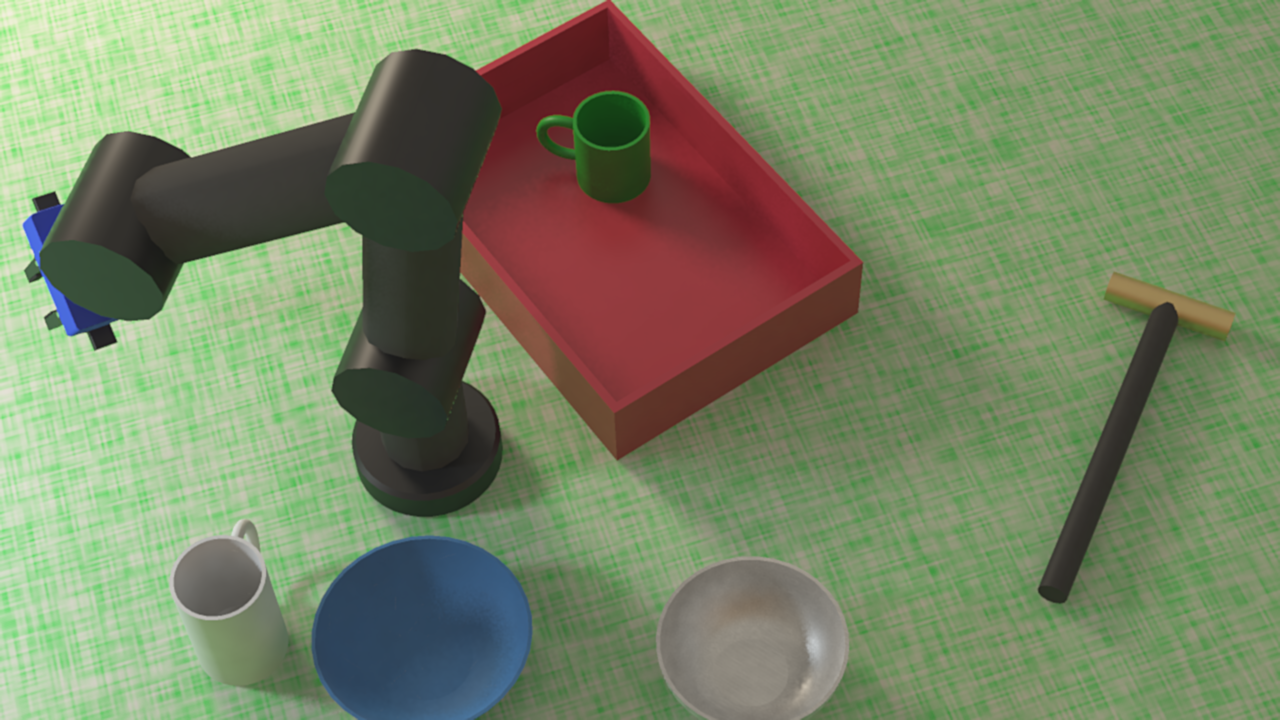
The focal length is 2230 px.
the hammer at [1125, 415] camera range = 1.9 m.
Distance (the mug at [606, 145], pixel [391, 142]) = 0.6 m.
d(pixel [583, 40], the hammer at [1125, 415]) = 0.6 m.
the bowl at [752, 642] range from camera = 1.8 m.
more remote of pixel [391, 142] and the mug at [606, 145] = The mug at [606, 145].
pixel [751, 272] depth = 2.0 m.
true distance the bowl at [752, 642] to pixel [605, 310] = 0.3 m.
